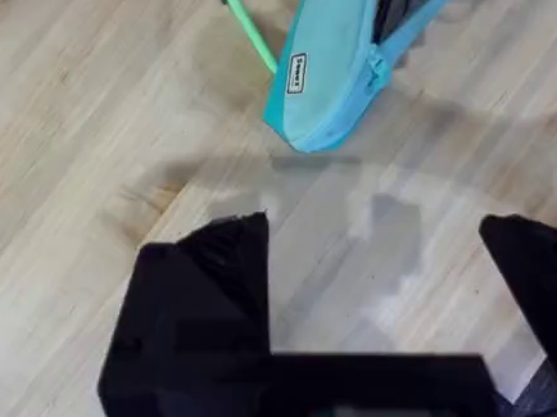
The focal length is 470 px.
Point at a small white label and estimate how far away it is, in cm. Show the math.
Position in the image: (297, 71)
Endpoints: (295, 92), (299, 54)
Apparent size = √((299 − 295)² + (92 − 54)²) = 38 px
Real size ≈ 3.2 cm
Depth = focal length × real size / apparent size = 470 × 3.2 / 38 = 39.6 cm
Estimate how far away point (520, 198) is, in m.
0.434
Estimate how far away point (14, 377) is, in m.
0.410
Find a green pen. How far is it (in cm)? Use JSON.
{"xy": [245, 23], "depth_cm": 42.2}
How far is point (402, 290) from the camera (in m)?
0.427
